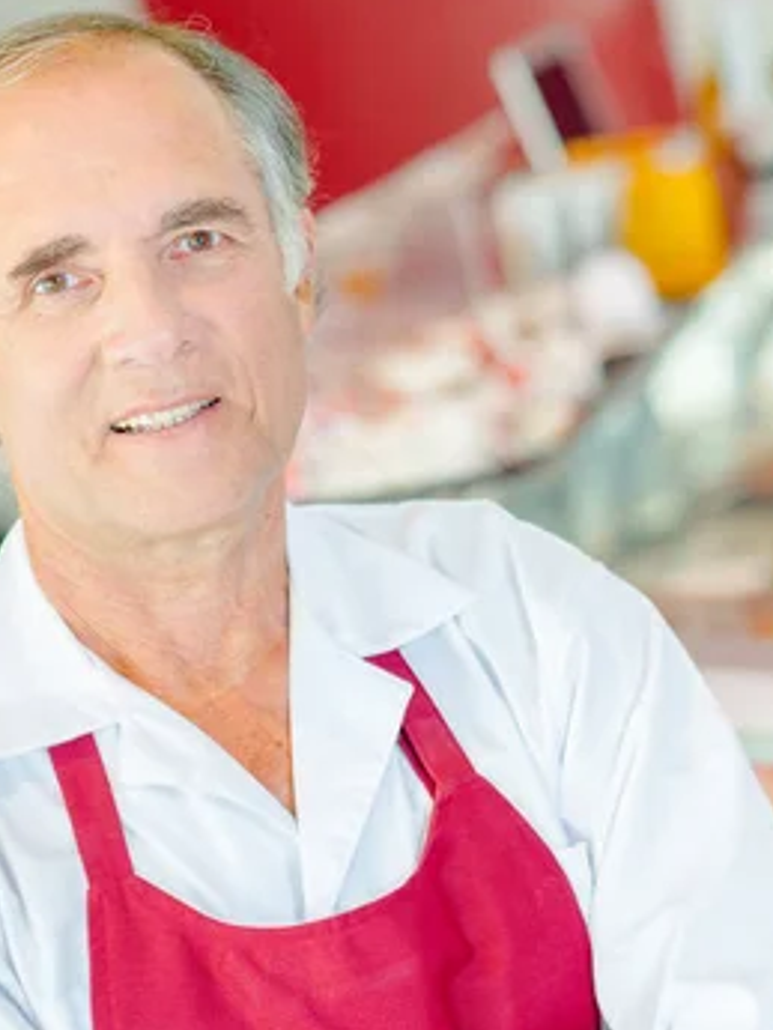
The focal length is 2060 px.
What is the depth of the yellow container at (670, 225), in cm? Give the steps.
Opposite edges: (654, 140), (694, 297)
Real span ~ 27.9 cm
Apparent span = sqrt((694 - 654)**2 + (297 - 140)**2) = 162 px
Depth = focal length * real span / apparent span = 2060 * 27.9 / 162 = 354.8 cm
